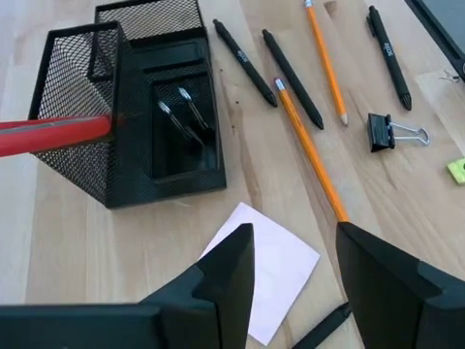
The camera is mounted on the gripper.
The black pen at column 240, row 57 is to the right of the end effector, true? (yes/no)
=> No.
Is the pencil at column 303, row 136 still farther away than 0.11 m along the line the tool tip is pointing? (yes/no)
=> Yes.
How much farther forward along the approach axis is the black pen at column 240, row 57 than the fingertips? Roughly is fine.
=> The forward offset of the black pen at column 240, row 57 from the gripper's fingertips along the gripper's axis is 0.25 m.
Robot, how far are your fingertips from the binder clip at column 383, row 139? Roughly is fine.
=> From the fingertips, the distance to the binder clip at column 383, row 139 comes to 0.19 m.
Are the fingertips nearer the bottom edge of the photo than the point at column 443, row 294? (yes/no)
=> No.
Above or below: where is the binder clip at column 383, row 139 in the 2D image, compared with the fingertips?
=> The binder clip at column 383, row 139 appears above the fingertips in the 2D image.
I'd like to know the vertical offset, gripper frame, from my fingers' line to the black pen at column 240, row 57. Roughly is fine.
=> In the gripper's frame, the black pen at column 240, row 57 sits relative to its pointing line, up or down, at 0.06 m up.
